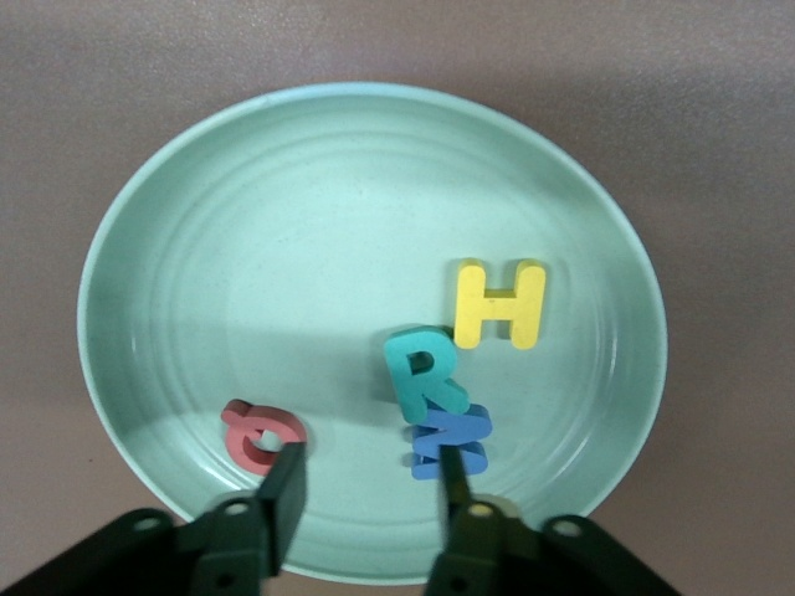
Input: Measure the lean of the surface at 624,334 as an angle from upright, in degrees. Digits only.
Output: 38
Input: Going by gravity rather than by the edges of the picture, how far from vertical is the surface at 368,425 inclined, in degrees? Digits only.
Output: 89
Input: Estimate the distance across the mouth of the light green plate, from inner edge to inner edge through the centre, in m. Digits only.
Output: 0.19
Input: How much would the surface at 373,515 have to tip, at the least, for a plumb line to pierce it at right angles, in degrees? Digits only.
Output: 25
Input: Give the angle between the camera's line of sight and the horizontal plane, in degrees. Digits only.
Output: 65
